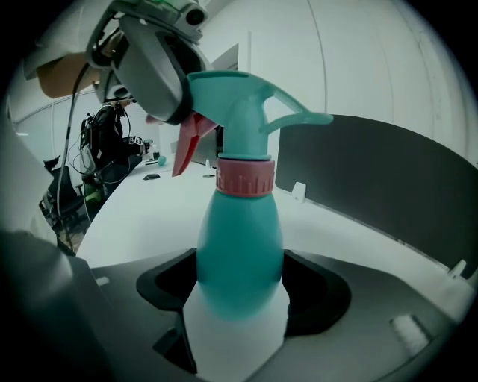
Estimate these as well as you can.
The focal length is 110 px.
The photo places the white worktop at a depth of 267 mm.
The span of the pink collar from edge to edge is 23 mm.
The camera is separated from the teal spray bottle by 68 mm.
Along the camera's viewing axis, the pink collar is 67 mm out.
